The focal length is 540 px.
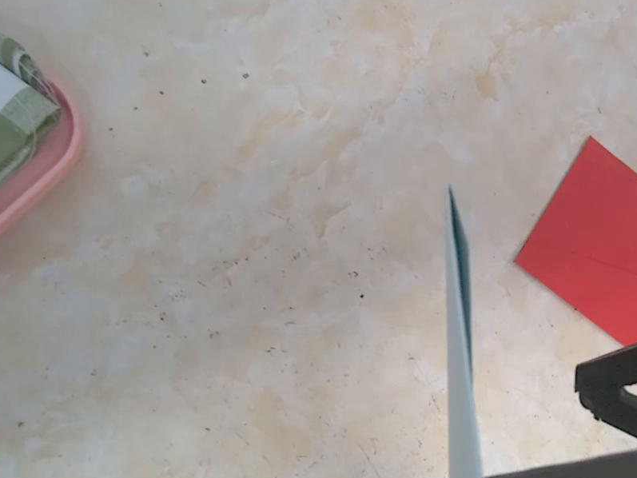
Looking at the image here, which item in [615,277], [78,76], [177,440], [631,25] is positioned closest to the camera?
[177,440]

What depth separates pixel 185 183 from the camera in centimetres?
33.6

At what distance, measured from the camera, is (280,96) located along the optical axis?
1.173ft

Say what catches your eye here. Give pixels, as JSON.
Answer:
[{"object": "thin strip", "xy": [463, 433]}]

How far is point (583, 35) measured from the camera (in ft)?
1.260

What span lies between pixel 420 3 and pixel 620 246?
20.1cm

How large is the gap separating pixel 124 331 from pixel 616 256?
289mm

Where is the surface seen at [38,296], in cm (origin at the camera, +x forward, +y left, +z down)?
(31.2, 13.2, 3.1)

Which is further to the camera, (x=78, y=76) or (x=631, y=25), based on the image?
(x=631, y=25)

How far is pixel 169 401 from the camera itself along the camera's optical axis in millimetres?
291

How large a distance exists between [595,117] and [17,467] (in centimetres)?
38.3

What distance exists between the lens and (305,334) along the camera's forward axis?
0.302 m

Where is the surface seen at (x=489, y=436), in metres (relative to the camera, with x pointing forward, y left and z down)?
(0.279, -0.095, 0.103)

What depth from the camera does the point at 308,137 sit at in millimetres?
348

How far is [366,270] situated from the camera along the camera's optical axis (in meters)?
0.317

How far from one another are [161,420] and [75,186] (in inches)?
4.91

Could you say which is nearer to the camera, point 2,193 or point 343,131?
point 2,193

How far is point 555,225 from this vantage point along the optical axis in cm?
32.7
